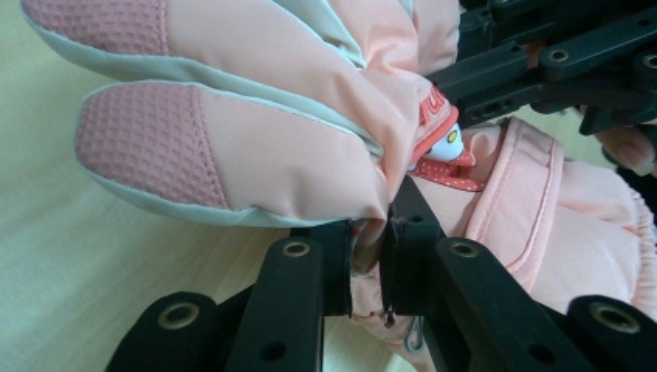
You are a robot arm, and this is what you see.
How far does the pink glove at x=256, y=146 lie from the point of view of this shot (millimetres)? I'd say 66 millimetres.
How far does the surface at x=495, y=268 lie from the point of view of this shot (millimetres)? I'd say 61 millimetres.
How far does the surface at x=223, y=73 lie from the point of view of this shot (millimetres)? I'd say 64 millimetres.
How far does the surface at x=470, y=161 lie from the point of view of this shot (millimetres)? I'd say 116 millimetres.
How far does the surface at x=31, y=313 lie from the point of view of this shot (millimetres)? I'd say 134 millimetres.
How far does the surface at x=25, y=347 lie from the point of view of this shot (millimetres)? I'd say 130 millimetres.
